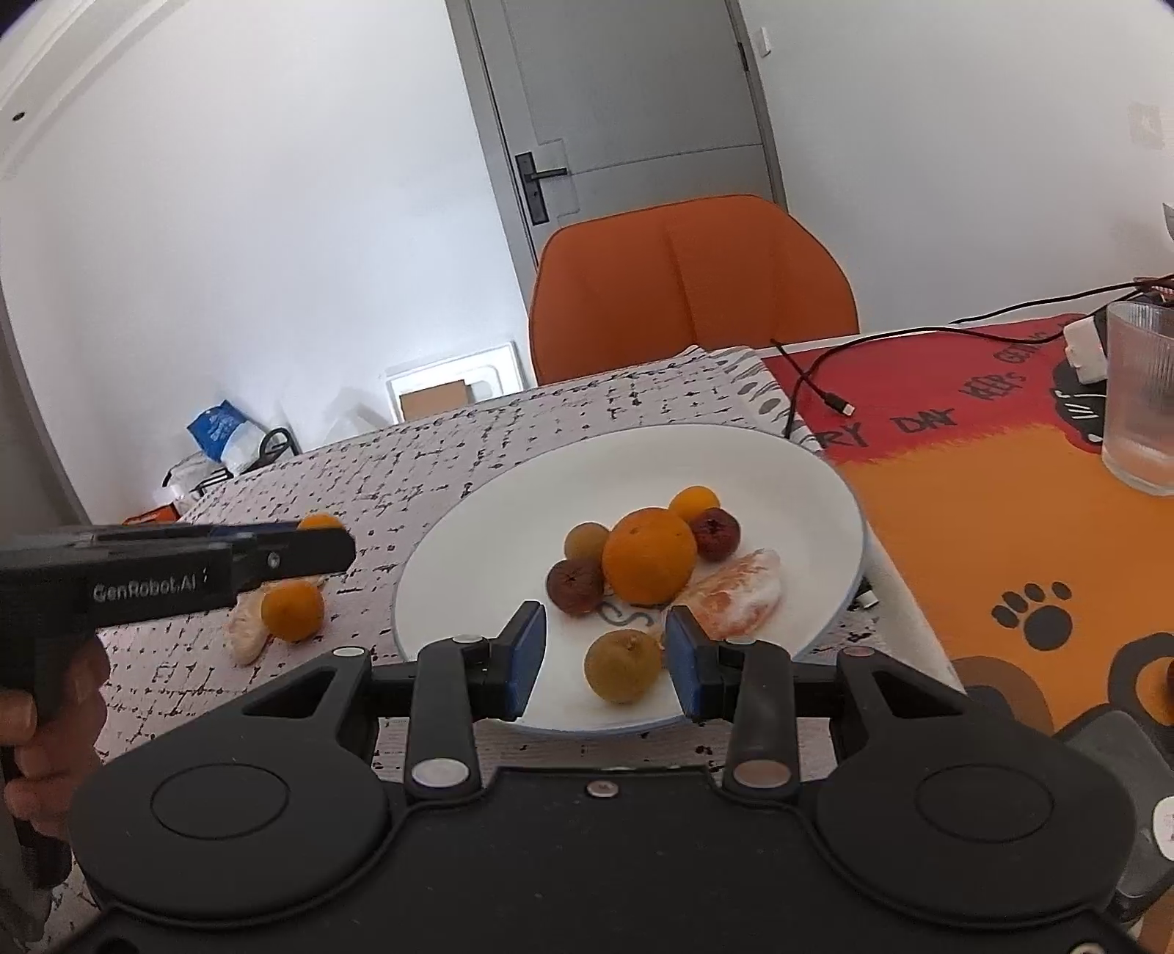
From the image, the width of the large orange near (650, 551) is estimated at 3.8 cm.
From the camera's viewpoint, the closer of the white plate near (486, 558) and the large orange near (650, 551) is the large orange.
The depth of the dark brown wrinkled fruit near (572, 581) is 23.4 cm.
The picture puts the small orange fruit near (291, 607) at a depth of 26.5 cm.
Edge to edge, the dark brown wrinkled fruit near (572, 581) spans 2.5 cm.
